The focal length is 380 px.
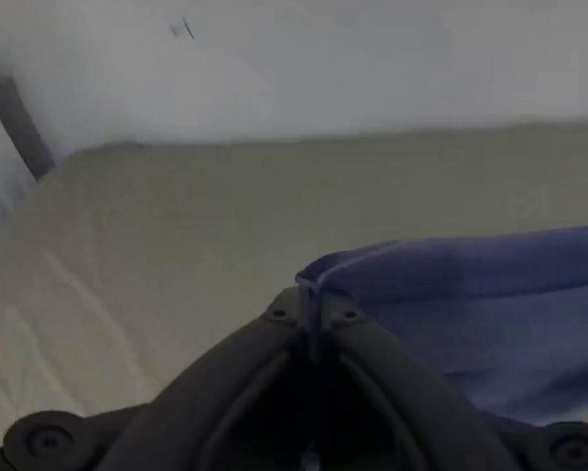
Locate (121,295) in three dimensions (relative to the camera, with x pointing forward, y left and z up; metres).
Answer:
(0.535, 0.256, -0.101)

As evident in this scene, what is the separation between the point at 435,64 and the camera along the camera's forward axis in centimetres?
62.3

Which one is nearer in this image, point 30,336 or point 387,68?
point 30,336

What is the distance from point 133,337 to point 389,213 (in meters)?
0.409

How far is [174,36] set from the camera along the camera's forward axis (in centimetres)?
67.5

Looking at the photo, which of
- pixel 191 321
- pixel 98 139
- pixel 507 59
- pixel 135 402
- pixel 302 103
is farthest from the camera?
pixel 98 139

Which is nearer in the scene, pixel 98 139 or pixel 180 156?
pixel 180 156

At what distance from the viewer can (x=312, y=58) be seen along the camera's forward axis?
663 mm

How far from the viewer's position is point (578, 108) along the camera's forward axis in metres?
0.621

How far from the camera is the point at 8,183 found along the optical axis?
85.3 centimetres

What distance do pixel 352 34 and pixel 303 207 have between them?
33.1 centimetres

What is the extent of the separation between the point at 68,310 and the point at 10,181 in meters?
0.600

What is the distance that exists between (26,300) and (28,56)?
0.671 meters

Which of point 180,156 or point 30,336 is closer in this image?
point 30,336

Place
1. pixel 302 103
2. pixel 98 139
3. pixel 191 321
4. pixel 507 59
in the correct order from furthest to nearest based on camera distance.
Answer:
pixel 98 139 → pixel 302 103 → pixel 507 59 → pixel 191 321

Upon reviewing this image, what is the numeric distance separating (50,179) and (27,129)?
34.7cm

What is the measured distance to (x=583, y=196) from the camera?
48.4cm

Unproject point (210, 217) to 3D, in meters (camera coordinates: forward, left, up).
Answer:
(0.631, 0.140, 0.027)

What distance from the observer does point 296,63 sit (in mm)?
676

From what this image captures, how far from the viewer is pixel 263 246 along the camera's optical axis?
0.565m

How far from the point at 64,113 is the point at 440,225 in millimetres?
986

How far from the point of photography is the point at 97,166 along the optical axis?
813mm

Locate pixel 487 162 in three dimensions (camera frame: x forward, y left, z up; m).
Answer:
(0.594, -0.338, 0.114)
